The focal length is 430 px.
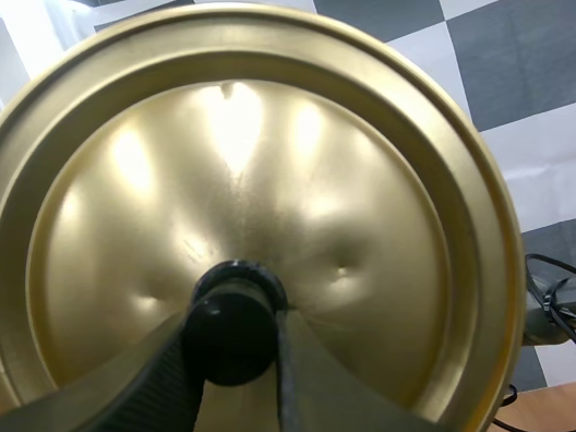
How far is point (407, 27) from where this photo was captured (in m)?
0.577

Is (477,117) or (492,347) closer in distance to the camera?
(492,347)

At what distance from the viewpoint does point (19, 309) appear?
0.496 feet

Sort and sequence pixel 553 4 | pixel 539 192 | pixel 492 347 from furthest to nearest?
1. pixel 539 192
2. pixel 553 4
3. pixel 492 347

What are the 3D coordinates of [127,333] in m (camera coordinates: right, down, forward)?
(-0.058, 0.042, 0.151)

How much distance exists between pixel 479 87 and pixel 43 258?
58.0 cm

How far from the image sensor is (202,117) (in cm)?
15.2

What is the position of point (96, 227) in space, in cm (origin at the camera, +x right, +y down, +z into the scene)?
(-6.9, 0.4, 15.3)

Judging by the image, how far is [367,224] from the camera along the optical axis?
5.92 inches

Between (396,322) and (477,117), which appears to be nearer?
(396,322)

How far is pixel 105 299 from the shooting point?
0.501ft

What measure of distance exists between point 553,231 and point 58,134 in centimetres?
64.5

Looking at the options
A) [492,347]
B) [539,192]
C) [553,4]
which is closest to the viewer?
[492,347]

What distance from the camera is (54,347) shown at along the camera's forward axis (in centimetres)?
15.3

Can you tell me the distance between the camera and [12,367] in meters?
0.146

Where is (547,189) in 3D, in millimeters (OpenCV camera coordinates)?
(362, -37, 592)

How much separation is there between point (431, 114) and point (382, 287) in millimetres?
63

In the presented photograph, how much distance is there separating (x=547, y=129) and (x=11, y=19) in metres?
3.907

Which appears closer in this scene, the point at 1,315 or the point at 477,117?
the point at 1,315

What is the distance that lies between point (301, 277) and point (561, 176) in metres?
0.578

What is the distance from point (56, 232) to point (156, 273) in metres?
0.041

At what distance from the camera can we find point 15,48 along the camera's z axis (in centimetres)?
330.0

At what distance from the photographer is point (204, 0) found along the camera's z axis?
0.603 m
